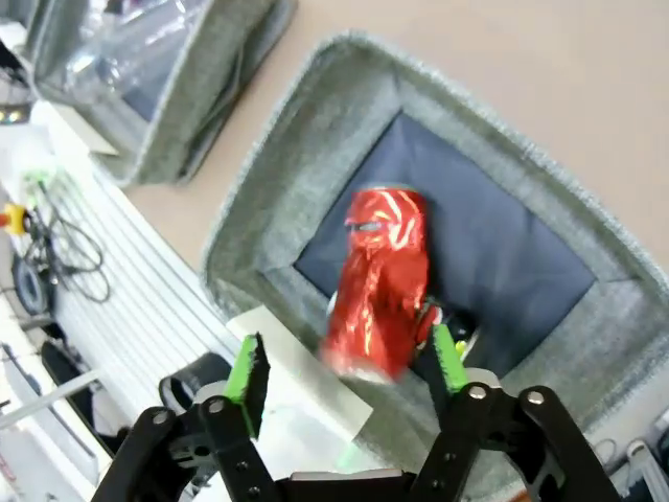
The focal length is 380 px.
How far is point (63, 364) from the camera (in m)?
0.723
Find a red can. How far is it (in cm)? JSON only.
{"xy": [378, 281], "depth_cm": 23.2}
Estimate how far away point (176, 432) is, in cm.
9.3
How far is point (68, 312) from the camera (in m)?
0.729
